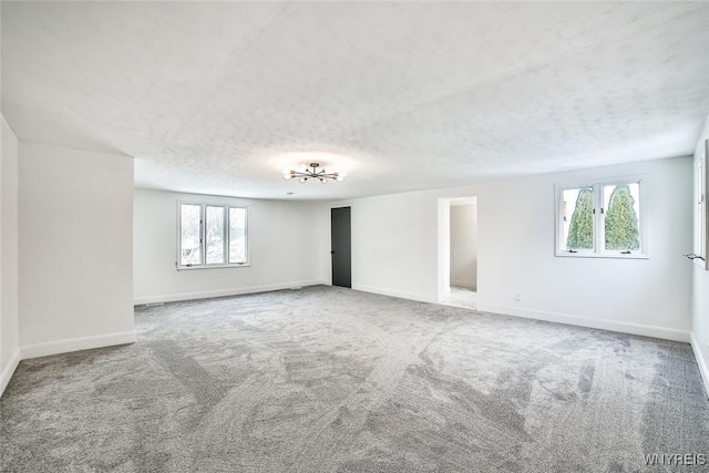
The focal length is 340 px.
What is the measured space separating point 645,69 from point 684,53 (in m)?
0.18

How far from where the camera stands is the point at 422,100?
2471 mm

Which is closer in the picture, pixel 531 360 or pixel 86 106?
pixel 86 106

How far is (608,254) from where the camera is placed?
186 inches

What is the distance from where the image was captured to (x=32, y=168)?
365 centimetres

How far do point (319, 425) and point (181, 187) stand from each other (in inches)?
224

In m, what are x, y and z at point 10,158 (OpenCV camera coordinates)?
(-3.30, -0.74, 3.27)

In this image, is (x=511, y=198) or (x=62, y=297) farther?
(x=511, y=198)

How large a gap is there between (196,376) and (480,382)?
2609 mm

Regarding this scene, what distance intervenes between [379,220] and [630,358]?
5.25m

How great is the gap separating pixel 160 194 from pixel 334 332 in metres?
4.87

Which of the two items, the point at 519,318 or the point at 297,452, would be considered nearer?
the point at 297,452

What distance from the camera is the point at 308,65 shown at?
6.47ft

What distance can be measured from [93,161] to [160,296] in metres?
3.73

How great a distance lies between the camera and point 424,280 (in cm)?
705

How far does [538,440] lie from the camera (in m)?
2.18

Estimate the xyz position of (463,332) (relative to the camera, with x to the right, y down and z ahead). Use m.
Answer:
(1.49, 1.31, 4.64)

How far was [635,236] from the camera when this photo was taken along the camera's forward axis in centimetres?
455

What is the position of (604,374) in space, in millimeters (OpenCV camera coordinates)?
(2361, 1309, 3213)

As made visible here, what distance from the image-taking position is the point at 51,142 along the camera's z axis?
3641 millimetres

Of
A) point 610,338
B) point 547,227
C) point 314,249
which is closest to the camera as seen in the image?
point 610,338

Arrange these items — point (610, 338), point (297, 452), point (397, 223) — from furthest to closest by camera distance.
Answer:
point (397, 223), point (610, 338), point (297, 452)

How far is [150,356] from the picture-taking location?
12.3 feet
